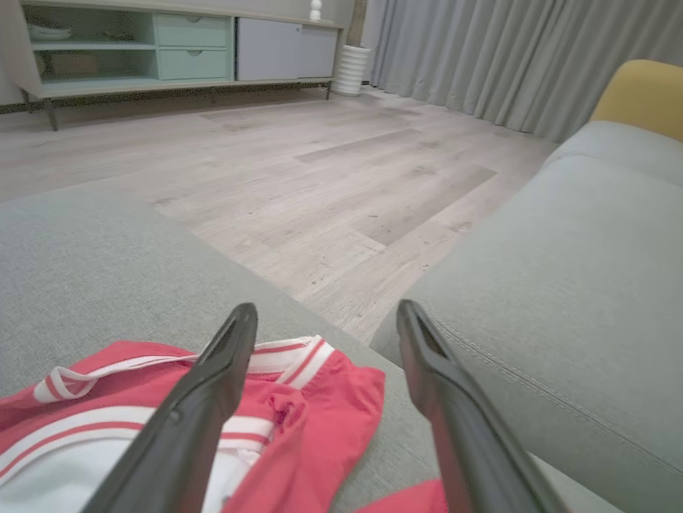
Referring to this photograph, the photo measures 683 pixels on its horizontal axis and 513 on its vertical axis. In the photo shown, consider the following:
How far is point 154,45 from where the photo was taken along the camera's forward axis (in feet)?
5.45

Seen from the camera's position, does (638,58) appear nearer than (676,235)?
No

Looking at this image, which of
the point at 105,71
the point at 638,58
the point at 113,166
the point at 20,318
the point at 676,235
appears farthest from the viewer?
the point at 638,58

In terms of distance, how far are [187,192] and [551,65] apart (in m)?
2.92

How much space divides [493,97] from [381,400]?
3.45 m

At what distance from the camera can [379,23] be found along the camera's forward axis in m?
3.42

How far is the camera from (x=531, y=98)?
2.96 m

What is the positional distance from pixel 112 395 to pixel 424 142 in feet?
7.59

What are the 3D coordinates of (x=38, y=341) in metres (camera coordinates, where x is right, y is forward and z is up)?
(-0.214, 0.228, -0.060)

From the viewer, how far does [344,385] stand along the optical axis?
0.23m

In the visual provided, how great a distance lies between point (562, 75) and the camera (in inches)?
110.06

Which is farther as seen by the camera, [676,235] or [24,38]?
[24,38]

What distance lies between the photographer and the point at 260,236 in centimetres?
108.2

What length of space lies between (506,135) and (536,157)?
459 mm

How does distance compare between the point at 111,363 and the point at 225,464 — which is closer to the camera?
the point at 225,464

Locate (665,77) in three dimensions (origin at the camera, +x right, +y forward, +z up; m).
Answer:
(1.655, 1.865, 0.915)

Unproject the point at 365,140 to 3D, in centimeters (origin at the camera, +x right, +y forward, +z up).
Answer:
(13.6, 211.2, 67.3)

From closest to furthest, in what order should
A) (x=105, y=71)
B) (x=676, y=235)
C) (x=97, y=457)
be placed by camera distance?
(x=97, y=457) → (x=676, y=235) → (x=105, y=71)

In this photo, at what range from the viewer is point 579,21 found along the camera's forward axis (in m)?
2.63

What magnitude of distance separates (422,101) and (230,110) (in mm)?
1985

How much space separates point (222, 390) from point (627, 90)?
2633mm

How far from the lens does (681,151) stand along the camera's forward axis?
149.8 centimetres

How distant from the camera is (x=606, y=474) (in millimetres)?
315
